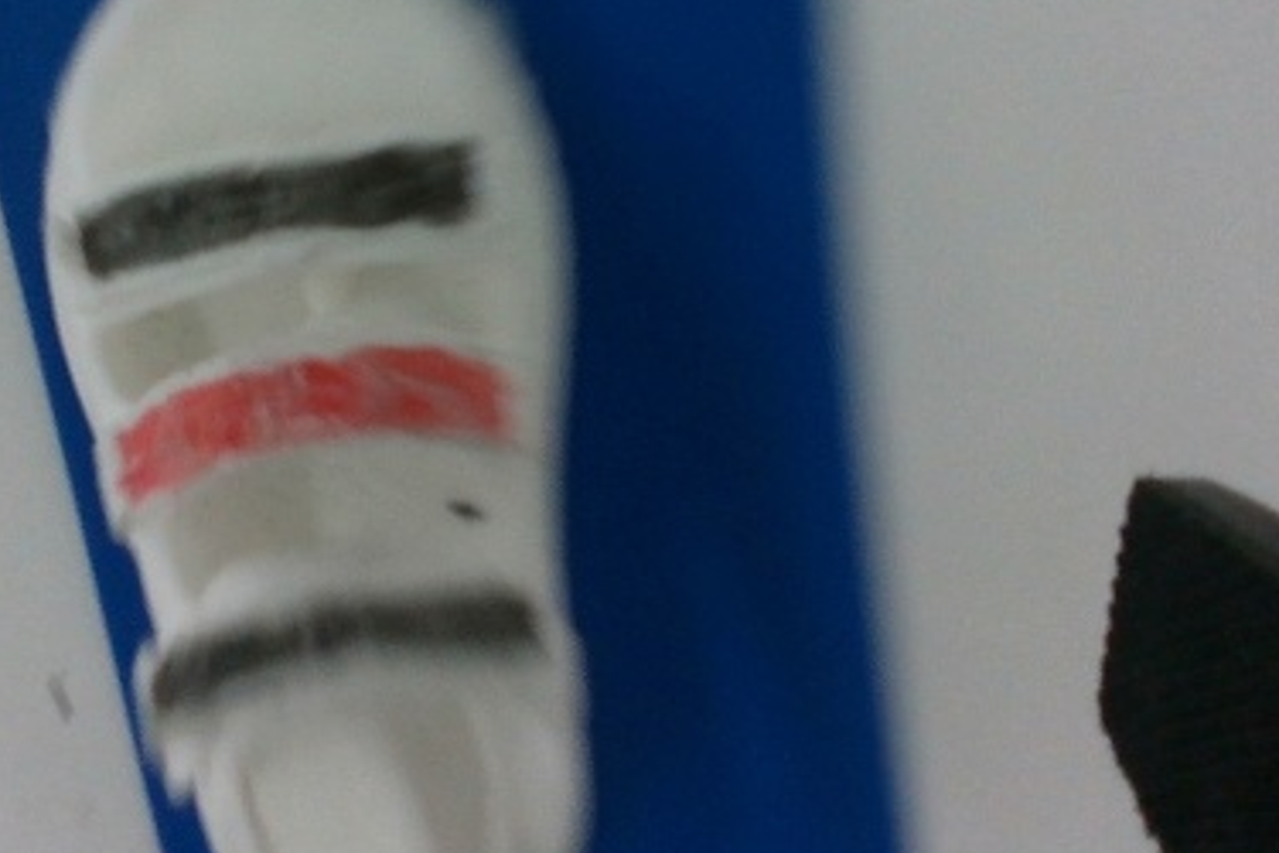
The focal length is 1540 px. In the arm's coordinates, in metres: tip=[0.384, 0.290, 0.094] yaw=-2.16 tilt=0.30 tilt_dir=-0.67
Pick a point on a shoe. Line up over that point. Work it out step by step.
Shoe: at (305, 332)
Where the gripper would land: (496, 479)
Offset right in the image ≈ -0.024 m
Offset up in the image ≈ 0.018 m
Image right, in the arm's axes = (cos(yaw), sin(yaw)) = (cos(-2.16), sin(-2.16)) = (-0.556, -0.831)
Image up, in the arm's axes = (-sin(yaw), cos(yaw)) = (0.831, -0.556)
Move = offset right * image right + offset up * image up = -0.024 * (-0.556, -0.831) + 0.018 * (0.831, -0.556) = (0.028, 0.010) m
New position = tip + move = (0.384, 0.290) + (0.028, 0.010) = (0.412, 0.300) m
Length of the move = sqrt(0.028^2 + 0.010^2) = 0.030 m
Lined up before moving (within 0.02 m)? 0.030 >= 0.02, so no
